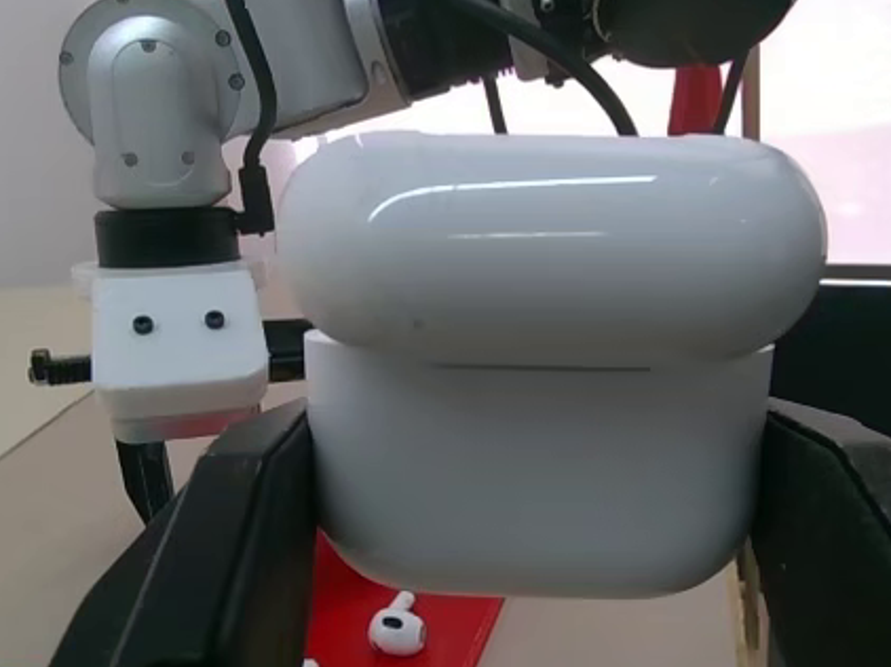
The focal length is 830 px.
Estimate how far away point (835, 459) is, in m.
0.077
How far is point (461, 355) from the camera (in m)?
0.080
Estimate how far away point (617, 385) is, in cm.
8.3
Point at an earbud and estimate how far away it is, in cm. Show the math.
Position in the image: (397, 632)
Opposite edges: (370, 623), (423, 623)
Size in pixels = 423 - 370 = 53 px
Real size ≈ 1.7 cm
Depth = focal length * real size / size in pixels = 830 * 1.7 / 53 = 26.6 cm
